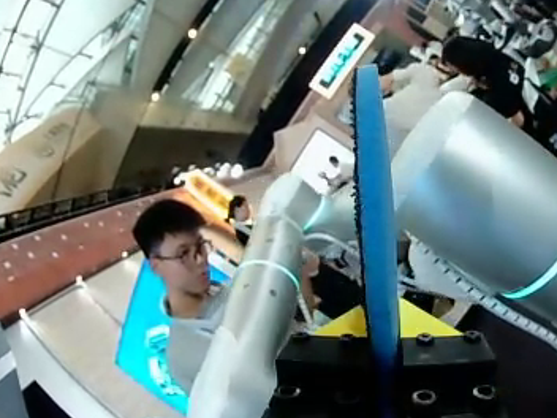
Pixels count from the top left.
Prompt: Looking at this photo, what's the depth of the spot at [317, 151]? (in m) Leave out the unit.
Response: 6.92

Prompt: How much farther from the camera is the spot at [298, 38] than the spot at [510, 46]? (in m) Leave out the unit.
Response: 3.33

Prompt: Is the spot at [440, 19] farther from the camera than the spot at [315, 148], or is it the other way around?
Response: spot at [315, 148]

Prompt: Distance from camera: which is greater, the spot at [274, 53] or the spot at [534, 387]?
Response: spot at [274, 53]

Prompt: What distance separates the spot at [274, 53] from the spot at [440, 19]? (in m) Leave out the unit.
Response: 3.55

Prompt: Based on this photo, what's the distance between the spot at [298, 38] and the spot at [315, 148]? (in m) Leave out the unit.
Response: 2.49

